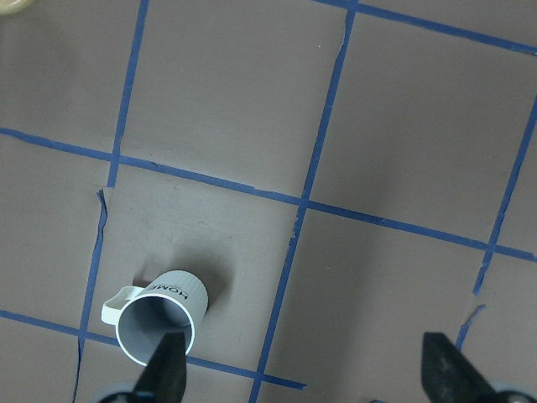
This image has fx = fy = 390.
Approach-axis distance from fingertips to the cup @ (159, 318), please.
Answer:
33.0 cm
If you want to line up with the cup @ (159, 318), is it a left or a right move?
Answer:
left
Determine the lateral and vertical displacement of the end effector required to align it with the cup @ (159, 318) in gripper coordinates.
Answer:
left: 15.8 cm, down: 13.0 cm
